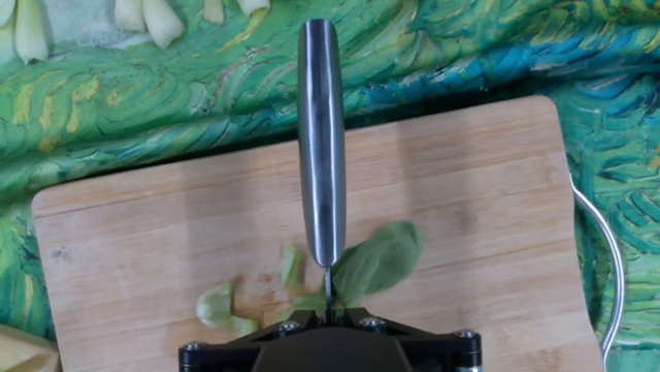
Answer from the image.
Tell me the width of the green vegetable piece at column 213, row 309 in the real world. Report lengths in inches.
around 0.8 inches

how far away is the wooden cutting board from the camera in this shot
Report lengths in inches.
around 11.5 inches

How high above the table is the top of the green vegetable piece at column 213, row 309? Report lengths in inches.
around 0.8 inches

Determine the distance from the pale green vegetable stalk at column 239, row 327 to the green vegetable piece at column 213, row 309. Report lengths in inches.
around 0.8 inches

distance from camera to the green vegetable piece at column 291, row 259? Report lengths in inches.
around 11.5 inches

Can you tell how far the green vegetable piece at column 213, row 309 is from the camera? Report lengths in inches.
around 11.4 inches

